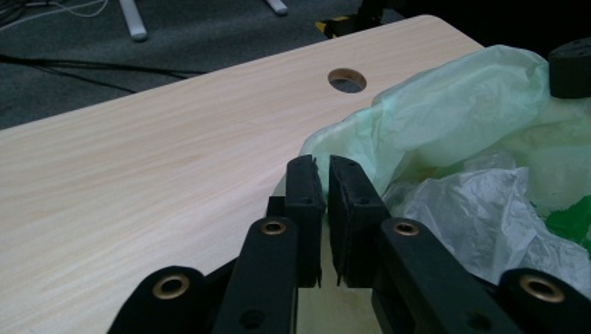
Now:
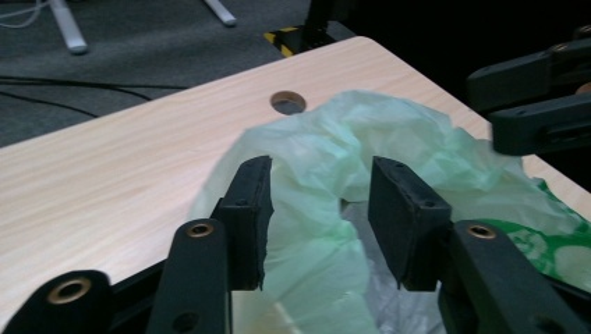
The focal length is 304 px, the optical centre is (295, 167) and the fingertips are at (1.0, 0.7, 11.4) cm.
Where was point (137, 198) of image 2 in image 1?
[191, 166]
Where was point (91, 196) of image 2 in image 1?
[147, 161]
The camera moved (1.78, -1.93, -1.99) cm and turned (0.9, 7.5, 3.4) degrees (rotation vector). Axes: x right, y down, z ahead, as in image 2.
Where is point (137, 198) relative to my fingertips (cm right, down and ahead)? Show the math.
Same point in image 1: (191, 166)
Lens distortion: small
Without the rotation = (191, 166) rotated by (-0.9, -7.5, -3.4) degrees = (144, 179)
Shift in y = 179 − 198 = -19 px
Pixels from centre = 179 − 167 = 12 px
Depth = (focal length × move down − pixels from centre × move ahead) / shift = (304 × (-1.93) − 12 × (-1.99)) / (-19) = (-586.72 − (-23.88)) / (-19) = -562.84 / (-19) = 29.6 cm
Right of the camera = (x − centre x) × depth / focal length = (137 − 295) × 29.6 / 304 = -15.4 cm
Down from the camera = (y − centre y) × depth / focal length = (198 − 167) × 29.6 / 304 = 3.0 cm
Offset = (right, down, depth) − fingertips = (-15.4, 3.0, 29.6) − (1.0, 0.7, 11.4) = (-16.4, 2.3, 18.2) cm
If I closed now, would that point be between the fingertips? no
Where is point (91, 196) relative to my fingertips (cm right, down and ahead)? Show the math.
Same point in image 1: (147, 161)
Lens distortion: small
Without the rotation = (147, 161) rotated by (-0.9, -7.5, -3.4) degrees = (94, 176)
Shift in y = 176 − 196 = -20 px
Pixels from centre = 176 − 167 = 9 px
Depth = (focal length × move down − pixels from centre × move ahead) / shift = (304 × (-1.93) − 9 × (-1.99)) / (-20) = (-586.72 − (-17.91)) / (-20) = -568.81 / (-20) = 28.4 cm
Right of the camera ≈ -19.3 cm
Down from the camera ≈ 2.8 cm
Offset = (right, down, depth) − fingertips = (-19.3, 2.8, 28.4) − (1.0, 0.7, 11.4) = (-20.3, 2.1, 17.0) cm
If I closed now, would that point be between the fingertips? no
